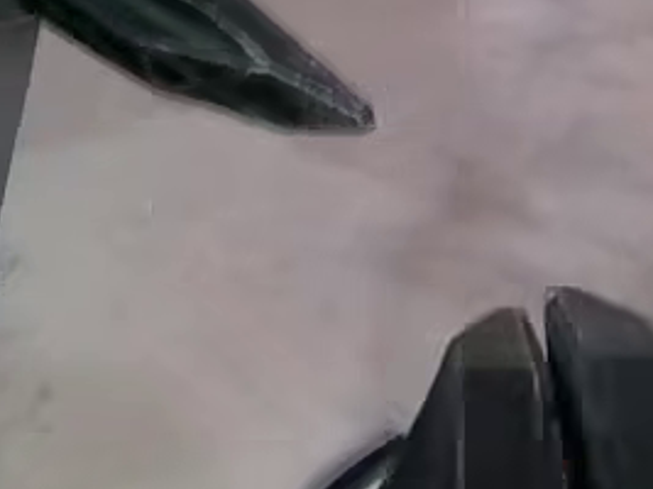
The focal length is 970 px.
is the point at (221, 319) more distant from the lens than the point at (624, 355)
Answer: Yes.
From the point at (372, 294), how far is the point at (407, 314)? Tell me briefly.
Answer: Measured point to point, the point at (372, 294) and the point at (407, 314) are 0.011m apart.
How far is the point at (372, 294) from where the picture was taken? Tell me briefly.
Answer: Looking through the camera, the point at (372, 294) is about 0.216m away.
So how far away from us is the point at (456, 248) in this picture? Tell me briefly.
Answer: From the viewpoint of this photo, the point at (456, 248) is 0.218m away.
